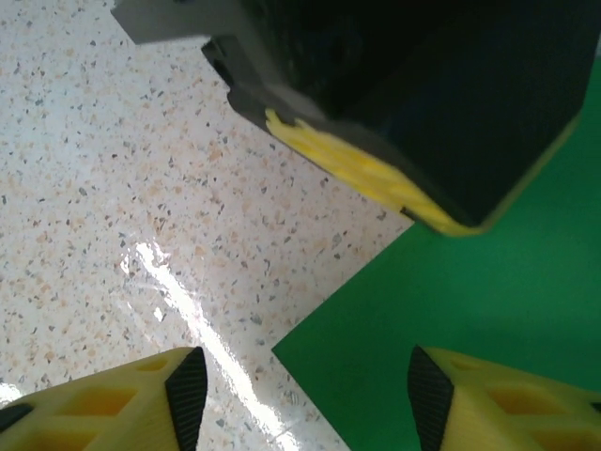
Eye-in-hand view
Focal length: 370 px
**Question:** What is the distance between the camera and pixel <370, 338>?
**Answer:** About 12.5 cm.

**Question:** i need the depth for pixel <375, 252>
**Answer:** It's about 13.0 cm away.

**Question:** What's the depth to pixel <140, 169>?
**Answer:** 14.9 cm from the camera.

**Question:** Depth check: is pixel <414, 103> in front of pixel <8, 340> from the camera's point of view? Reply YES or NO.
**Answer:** YES

